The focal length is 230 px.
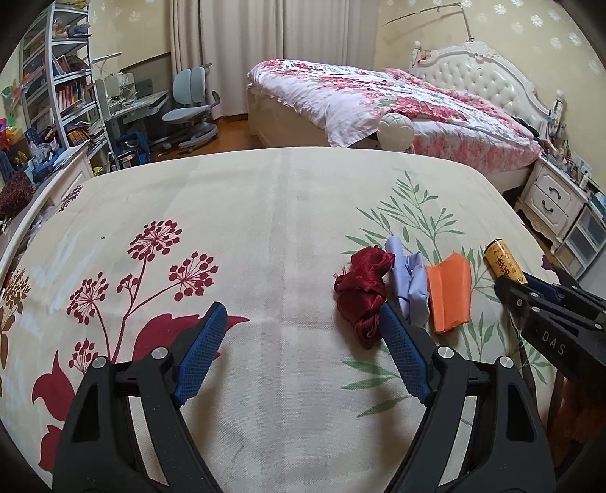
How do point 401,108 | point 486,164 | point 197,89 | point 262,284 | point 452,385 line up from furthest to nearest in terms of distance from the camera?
point 197,89 → point 486,164 → point 401,108 → point 262,284 → point 452,385

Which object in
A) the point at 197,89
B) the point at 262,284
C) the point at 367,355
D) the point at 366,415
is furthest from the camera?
the point at 197,89

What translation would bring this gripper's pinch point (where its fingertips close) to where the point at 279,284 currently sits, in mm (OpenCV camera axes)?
(-16, -9, 21)

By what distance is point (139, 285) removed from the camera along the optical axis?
14.6 cm

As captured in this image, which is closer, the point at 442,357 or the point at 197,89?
the point at 442,357

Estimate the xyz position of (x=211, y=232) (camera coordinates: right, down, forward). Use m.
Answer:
(-0.078, -0.010, 0.187)

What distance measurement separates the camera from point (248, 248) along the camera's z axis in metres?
0.174

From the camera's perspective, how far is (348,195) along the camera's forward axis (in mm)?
224

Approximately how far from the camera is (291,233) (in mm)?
186

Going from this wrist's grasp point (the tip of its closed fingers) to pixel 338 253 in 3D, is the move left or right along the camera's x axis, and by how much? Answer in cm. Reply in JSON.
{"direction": "right", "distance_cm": 2.5}

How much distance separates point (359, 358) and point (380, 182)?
0.191 m

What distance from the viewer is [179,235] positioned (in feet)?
0.604

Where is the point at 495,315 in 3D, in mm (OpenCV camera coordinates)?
(147, 54, 129)

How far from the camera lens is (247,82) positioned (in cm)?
211.4

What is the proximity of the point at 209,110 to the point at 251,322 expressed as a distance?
225.7cm

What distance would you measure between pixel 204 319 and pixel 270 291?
56 millimetres

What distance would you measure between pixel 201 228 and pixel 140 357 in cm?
12.0

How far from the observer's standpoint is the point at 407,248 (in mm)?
176

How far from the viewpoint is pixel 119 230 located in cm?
18.9

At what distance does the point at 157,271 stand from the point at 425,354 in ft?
0.597

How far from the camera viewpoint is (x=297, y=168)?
261mm

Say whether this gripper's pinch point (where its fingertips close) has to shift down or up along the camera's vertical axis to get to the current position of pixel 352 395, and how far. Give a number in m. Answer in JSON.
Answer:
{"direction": "down", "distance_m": 0.044}

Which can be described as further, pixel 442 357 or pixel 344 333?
pixel 344 333

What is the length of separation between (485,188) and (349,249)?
27.1 cm

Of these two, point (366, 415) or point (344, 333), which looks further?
point (344, 333)

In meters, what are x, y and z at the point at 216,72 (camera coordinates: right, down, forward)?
(-0.944, -1.864, 1.899)

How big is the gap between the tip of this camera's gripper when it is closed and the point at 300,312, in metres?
0.010
